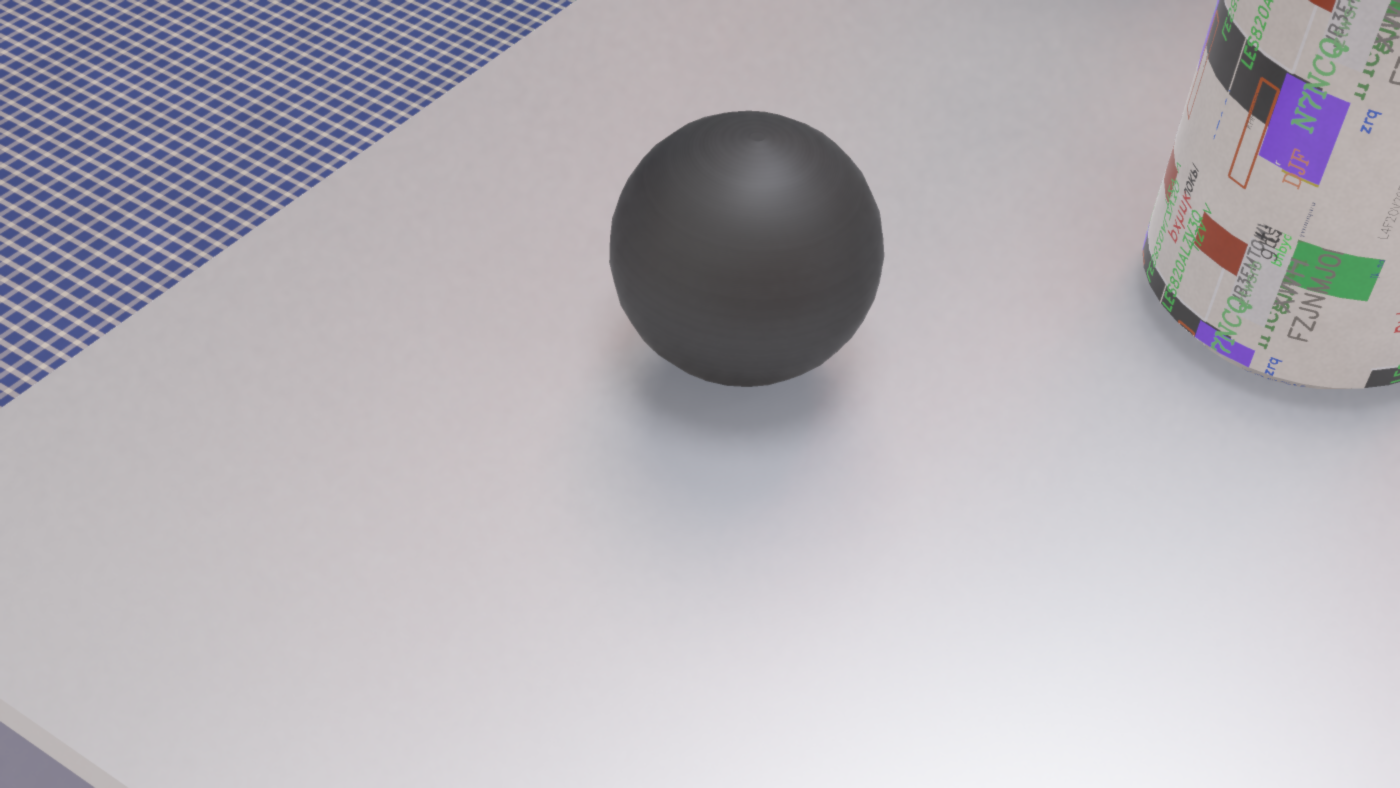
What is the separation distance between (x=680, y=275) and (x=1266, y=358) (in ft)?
0.360

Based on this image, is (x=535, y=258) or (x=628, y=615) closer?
(x=628, y=615)

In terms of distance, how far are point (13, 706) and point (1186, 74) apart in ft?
0.916

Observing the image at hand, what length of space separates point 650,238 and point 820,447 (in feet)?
0.160

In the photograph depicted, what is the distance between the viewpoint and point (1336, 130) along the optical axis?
0.913ft

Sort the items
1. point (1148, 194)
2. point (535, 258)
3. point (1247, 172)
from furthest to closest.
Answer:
point (1148, 194), point (535, 258), point (1247, 172)

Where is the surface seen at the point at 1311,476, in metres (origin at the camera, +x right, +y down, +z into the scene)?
(0.107, 0.014, 0.304)

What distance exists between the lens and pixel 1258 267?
11.87 inches

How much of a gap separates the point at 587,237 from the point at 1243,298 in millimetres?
123

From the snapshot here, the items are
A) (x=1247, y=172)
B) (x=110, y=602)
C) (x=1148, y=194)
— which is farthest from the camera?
(x=1148, y=194)

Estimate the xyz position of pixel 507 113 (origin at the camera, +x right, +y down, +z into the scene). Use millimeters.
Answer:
(-41, -59, 367)

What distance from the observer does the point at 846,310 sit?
0.288m

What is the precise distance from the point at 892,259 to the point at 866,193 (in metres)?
0.049

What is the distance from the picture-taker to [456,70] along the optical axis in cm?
161.0

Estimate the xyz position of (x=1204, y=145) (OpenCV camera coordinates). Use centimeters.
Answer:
(8.8, -4.3, 30.3)

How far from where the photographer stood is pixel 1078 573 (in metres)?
0.285

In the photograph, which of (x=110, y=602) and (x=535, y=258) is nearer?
(x=110, y=602)

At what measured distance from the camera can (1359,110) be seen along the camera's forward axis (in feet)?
0.900

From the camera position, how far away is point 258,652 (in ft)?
0.865

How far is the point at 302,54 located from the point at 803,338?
4.646ft

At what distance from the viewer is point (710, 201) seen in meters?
0.280

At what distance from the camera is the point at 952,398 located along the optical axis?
313mm
